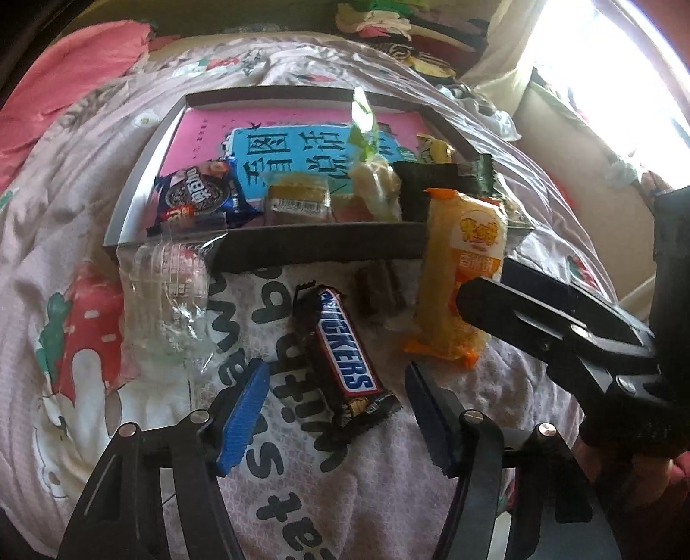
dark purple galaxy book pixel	Dark purple galaxy book not found.
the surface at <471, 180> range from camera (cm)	14
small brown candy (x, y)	<380, 288>
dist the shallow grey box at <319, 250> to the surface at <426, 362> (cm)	9
